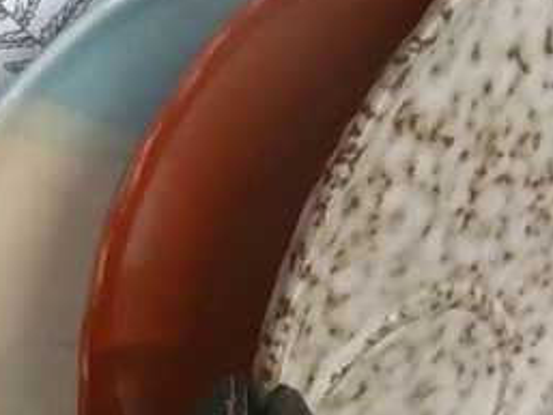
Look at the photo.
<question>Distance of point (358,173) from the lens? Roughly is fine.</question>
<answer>roughly 145 mm</answer>
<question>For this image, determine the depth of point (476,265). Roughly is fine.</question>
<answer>roughly 180 mm</answer>
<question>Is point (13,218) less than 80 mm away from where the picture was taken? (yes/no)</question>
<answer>no</answer>
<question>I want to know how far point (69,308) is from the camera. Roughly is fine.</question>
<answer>roughly 158 mm</answer>
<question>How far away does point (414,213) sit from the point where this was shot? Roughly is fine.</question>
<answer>roughly 162 mm</answer>
